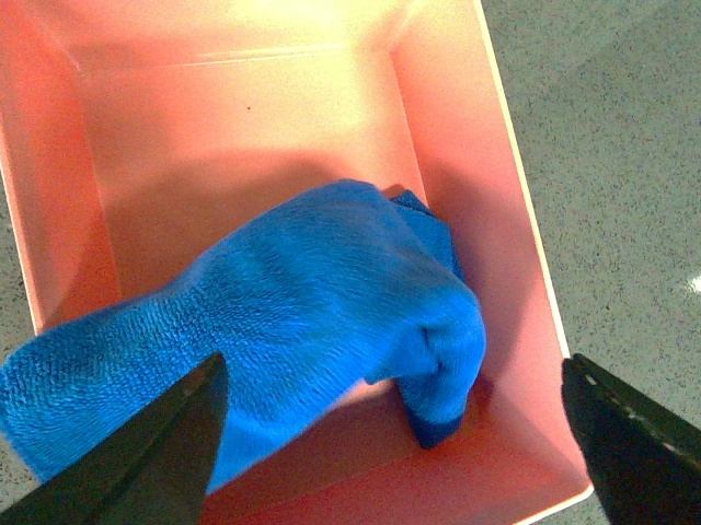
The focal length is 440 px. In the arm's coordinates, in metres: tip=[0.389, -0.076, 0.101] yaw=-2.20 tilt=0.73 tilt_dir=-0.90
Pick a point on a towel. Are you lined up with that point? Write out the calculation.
Towel: at (297, 316)
Where the gripper would land if lowered vertically: (323, 356)
Gap right in the image ≈ -0.013 m
Gap up in the image ≈ 0.016 m
Image right, in the arm's axes = (cos(yaw), sin(yaw)) = (cos(-2.20), sin(-2.20)) = (-0.589, -0.808)
Image up, in the arm's axes = (-sin(yaw), cos(yaw)) = (0.808, -0.589)
Move = gap right · image right + gap up · image up = -0.013 · (-0.589, -0.808) + 0.016 · (0.808, -0.589) = (0.021, 0.001) m
Target = tip + move = (0.389, -0.076) + (0.021, 0.001) = (0.410, -0.075) m
Distance to move = √(0.021² + 0.001²) = 0.021 m
Lined up (within 0.02 m)? 0.021 ≥ 0.02, so no
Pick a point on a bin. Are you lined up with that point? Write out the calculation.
Bin: at (459, 143)
Where the gripper would land if lowered vertically: (323, 356)
Gap right in the image ≈ 0.090 m
Gap up in the image ≈ 0.129 m
Image right, in the arm's axes = (cos(yaw), sin(yaw)) = (cos(-2.20), sin(-2.20)) = (-0.589, -0.808)
Image up, in the arm's axes = (-sin(yaw), cos(yaw)) = (0.808, -0.589)
Move = gap right · image right + gap up · image up = 0.090 · (-0.589, -0.808) + 0.129 · (0.808, -0.589) = (0.051, -0.149) m
Target = tip + move = (0.389, -0.076) + (0.051, -0.149) = (0.440, -0.225) m
Distance to move = √(0.051² + (-0.149)²) = 0.157 m
Lined up (within 0.02 m)? 0.157 ≥ 0.02, so no
